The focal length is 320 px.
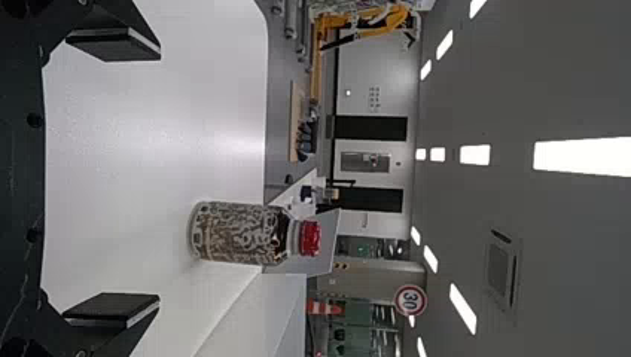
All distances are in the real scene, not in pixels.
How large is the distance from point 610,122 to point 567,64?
0.814 metres

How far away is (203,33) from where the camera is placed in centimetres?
34.0

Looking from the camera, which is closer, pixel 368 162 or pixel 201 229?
pixel 201 229

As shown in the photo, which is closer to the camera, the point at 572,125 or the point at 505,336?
the point at 572,125

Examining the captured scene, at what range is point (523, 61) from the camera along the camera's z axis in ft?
12.008

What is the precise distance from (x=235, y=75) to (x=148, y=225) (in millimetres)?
247

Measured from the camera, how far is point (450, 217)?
232.57 inches

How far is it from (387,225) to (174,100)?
9.730 m

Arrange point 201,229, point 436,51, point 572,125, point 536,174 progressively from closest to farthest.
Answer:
point 201,229, point 572,125, point 536,174, point 436,51

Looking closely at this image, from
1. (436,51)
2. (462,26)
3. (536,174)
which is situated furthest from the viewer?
(436,51)

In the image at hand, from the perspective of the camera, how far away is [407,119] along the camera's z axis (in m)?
9.213

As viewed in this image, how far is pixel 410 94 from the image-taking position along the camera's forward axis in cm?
903.0

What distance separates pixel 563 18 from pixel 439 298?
16.258 ft

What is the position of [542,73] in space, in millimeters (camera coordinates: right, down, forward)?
(2322, -1066, 3269)

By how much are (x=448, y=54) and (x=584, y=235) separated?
5.088 meters

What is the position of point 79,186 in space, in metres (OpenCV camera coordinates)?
(-0.146, 0.006, 0.197)

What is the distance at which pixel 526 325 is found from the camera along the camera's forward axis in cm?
323.4

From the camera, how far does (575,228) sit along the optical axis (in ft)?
8.709

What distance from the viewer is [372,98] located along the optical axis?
918.6cm

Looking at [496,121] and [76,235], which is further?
[496,121]

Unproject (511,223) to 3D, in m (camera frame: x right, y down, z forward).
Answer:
(2.238, 0.535, 3.666)

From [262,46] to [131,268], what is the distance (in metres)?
0.413

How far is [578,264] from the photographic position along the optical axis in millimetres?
2591
